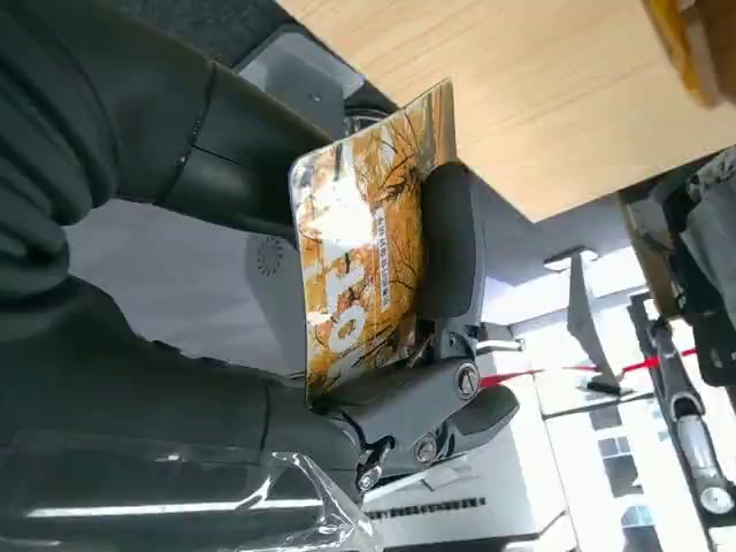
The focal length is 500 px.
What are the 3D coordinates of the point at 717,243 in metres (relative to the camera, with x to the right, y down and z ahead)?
(0.508, -0.048, 0.676)

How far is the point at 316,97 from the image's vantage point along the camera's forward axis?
1272 millimetres

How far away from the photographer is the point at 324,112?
1.283 metres

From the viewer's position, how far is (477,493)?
16.195 ft

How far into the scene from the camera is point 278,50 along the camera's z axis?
3.918ft

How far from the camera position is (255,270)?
3.918 ft

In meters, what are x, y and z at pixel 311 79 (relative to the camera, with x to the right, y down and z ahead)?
(-0.139, -0.489, 1.260)

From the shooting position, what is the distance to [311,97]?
1.255 metres

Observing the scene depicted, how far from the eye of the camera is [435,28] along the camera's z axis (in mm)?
272

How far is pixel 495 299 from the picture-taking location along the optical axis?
440.9cm

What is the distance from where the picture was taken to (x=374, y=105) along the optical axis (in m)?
1.521
